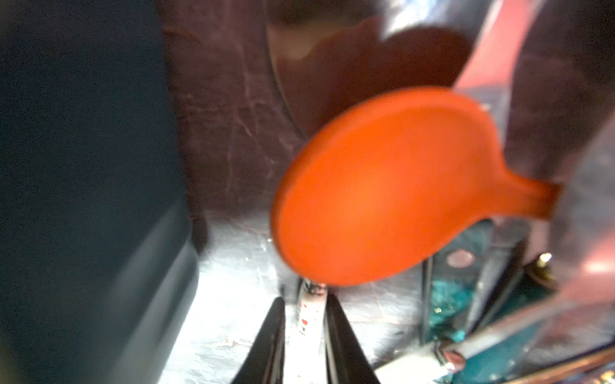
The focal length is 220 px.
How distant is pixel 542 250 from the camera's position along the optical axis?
0.066 m

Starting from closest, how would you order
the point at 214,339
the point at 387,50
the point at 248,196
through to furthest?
1. the point at 387,50
2. the point at 248,196
3. the point at 214,339

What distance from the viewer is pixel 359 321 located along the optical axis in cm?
10.0

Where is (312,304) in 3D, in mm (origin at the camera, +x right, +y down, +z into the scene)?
(3, 41, 82)

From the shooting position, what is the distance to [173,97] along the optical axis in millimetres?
55

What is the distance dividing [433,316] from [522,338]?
0.093 ft

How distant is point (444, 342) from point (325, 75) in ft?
0.300

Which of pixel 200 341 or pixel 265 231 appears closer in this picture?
pixel 265 231

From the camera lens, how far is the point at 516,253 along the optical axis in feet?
0.223

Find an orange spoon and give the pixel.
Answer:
[382,189]

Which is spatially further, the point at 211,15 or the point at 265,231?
the point at 265,231

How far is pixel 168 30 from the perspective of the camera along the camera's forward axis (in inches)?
1.86

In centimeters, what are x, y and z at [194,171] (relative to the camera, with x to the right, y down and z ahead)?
(-3.3, -0.5, 6.6)

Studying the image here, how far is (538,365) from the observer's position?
0.266ft

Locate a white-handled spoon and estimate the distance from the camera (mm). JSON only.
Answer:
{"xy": [309, 319], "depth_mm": 85}

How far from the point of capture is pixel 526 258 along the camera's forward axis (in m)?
0.069

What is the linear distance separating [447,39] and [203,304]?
132 mm

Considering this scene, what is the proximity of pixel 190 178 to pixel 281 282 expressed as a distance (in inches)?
2.09

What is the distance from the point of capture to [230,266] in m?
0.090
